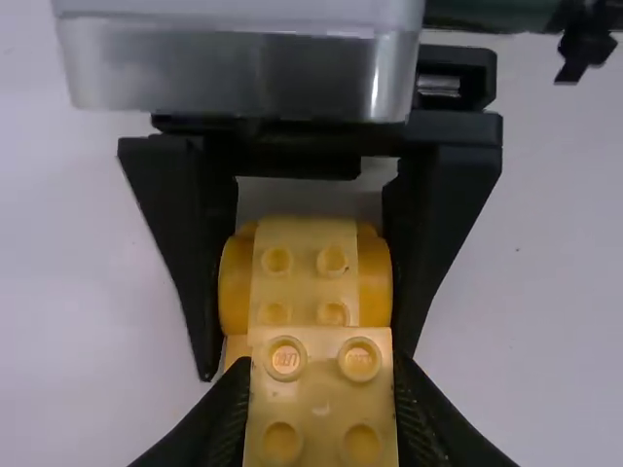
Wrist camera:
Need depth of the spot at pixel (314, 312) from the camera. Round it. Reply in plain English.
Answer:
The distance from the camera to the spot at pixel (314, 312) is 10 cm.
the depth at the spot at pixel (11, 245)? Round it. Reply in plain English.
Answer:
The spot at pixel (11, 245) lies at roughly 17 cm from the camera.
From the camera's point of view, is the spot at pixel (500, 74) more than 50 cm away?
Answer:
nope
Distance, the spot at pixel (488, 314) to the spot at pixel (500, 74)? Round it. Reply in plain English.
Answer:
The direct distance between the spot at pixel (488, 314) and the spot at pixel (500, 74) works out to 14 cm.
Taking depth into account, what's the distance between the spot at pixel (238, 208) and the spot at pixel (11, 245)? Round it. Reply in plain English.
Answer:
Straight-line distance, the spot at pixel (238, 208) to the spot at pixel (11, 245): 10 cm.
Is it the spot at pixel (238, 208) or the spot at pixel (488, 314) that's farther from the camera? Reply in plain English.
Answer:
Looking at the spot at pixel (238, 208) and the spot at pixel (488, 314), the one further back is the spot at pixel (238, 208).
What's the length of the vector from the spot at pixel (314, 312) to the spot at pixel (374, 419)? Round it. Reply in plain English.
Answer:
The spot at pixel (314, 312) and the spot at pixel (374, 419) are 3 cm apart.
